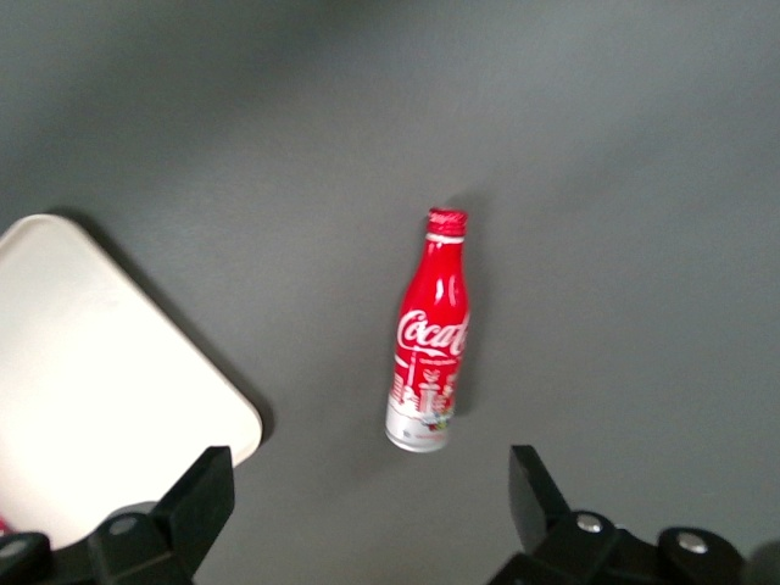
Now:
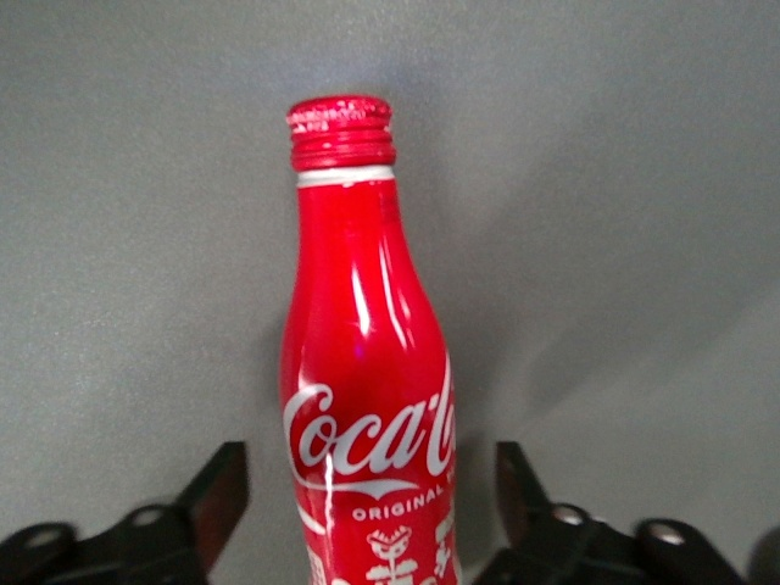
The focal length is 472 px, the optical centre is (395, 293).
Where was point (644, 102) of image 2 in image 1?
[577, 222]
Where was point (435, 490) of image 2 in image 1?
[452, 360]
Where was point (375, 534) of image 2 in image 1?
[427, 370]
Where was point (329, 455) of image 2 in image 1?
[418, 336]
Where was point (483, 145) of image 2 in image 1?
[503, 227]
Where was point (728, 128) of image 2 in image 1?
[614, 239]
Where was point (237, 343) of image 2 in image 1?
[383, 287]
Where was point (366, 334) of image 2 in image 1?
[439, 297]
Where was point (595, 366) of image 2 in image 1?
[534, 330]
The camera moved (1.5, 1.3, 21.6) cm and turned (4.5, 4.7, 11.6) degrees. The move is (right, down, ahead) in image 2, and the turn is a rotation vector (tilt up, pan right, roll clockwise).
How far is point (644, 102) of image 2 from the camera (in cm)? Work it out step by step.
In image 1: (577, 222)
Lens distortion: small
Corrected for the turn = (577, 222) rotated by (-4.5, -4.7, -11.6) degrees = (519, 231)
Parallax in y = 231 - 102 = 129 px
Pixels from centre = 231 - 293 = -62 px
Depth = (focal length · move down - pixels from centre · move ahead) / parallax = (472 · 1.3 - (-62) · 21.6) / 129 = (613.6 - (-1339.2)) / 129 = 1952.8 / 129 = 15.1 cm
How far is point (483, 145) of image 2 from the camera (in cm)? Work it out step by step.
In image 1: (503, 227)
Lens distortion: small
Corrected for the turn = (503, 227) rotated by (-4.5, -4.7, -11.6) degrees = (451, 249)
Parallax in y = 249 - 145 = 104 px
Pixels from centre = 249 - 293 = -44 px
Depth = (focal length · move down - pixels from centre · move ahead) / parallax = (472 · 1.3 - (-44) · 21.6) / 104 = (613.6 - (-950.4)) / 104 = 1564 / 104 = 15.0 cm
